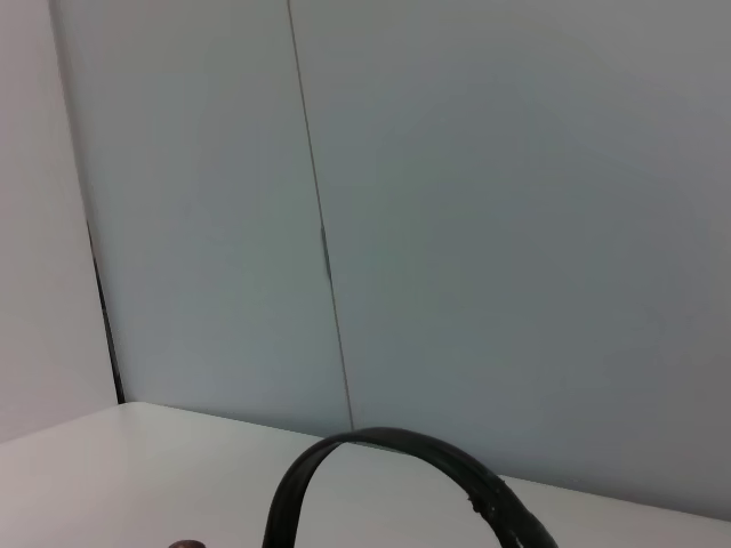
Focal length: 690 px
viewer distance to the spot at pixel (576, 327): 507mm
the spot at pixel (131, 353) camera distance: 901mm
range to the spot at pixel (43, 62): 848mm
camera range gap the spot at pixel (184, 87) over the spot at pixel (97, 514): 165mm
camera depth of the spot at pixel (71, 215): 872mm
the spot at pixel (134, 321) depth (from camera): 883mm
